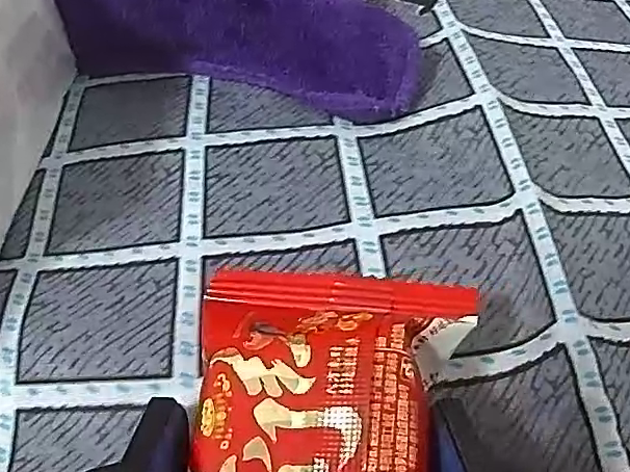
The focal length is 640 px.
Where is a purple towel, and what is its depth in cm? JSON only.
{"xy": [272, 11], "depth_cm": 17.5}
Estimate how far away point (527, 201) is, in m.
0.151
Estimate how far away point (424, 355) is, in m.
0.116
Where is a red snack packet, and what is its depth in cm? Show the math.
Position in the image: (313, 424)
Opposite edges: (192, 440), (428, 459)
Apparent size = √((428 − 192)² + (459 − 440)²) = 237 px
Physical size ≈ 3.9 cm
Depth = focal length × physical size / apparent size = 640 × 3.9 / 237 = 10.5 cm
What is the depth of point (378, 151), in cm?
17.1
